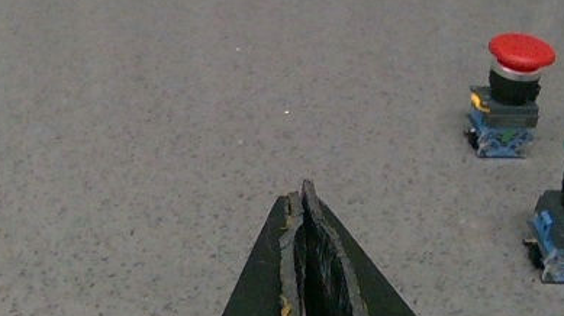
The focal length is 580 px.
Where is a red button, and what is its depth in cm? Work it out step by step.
Position in the image: (518, 51)
Opposite edges: (492, 52), (554, 52)
Size in the image = 554 − 492 = 62 px
Physical size ≈ 3.6 cm
Distance from the camera = focal length × physical size / size in the image = 580 × 3.6 / 62 = 33.7 cm
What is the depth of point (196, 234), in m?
0.32
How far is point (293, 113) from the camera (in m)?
0.42
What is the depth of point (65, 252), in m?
0.30
